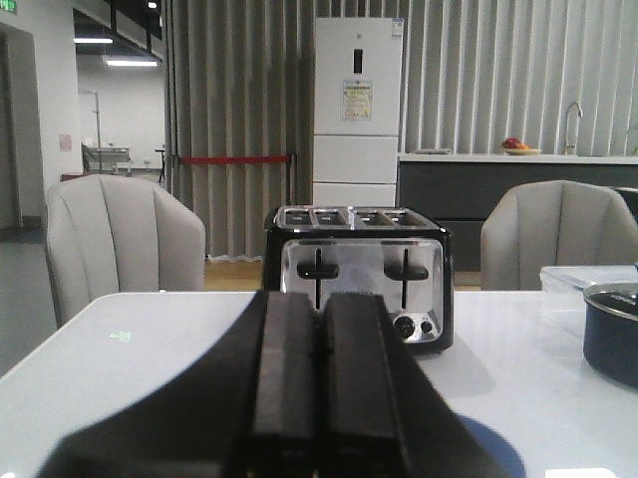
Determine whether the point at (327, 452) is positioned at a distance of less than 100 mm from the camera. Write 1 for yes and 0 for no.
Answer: 1
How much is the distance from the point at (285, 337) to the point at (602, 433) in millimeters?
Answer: 528
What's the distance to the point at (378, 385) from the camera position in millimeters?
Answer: 83
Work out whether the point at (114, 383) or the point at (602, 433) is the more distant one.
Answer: point at (114, 383)
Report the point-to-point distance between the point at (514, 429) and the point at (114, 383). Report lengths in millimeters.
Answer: 447
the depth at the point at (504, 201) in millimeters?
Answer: 1716
